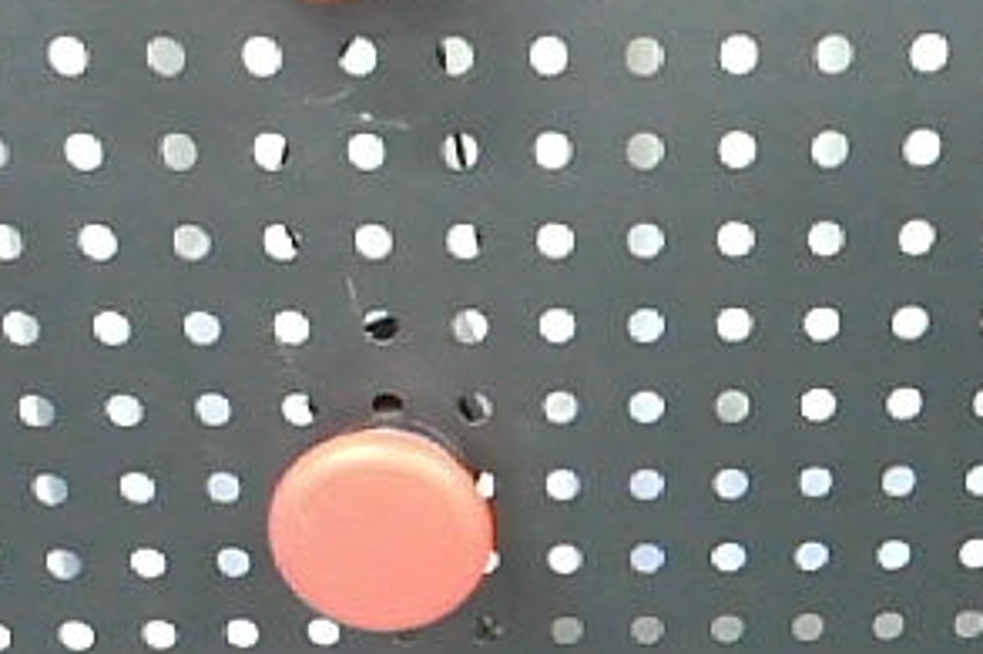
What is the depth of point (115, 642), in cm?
32.2
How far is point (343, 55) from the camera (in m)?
0.274
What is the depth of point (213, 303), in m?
0.292
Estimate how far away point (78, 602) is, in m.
0.318
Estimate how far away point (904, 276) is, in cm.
29.2
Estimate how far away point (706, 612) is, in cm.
32.2
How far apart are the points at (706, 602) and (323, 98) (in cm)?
11.7
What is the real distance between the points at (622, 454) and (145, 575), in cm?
9.4
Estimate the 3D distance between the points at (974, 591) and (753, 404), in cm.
5.9
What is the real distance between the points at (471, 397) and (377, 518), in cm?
3.1
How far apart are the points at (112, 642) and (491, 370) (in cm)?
9.4
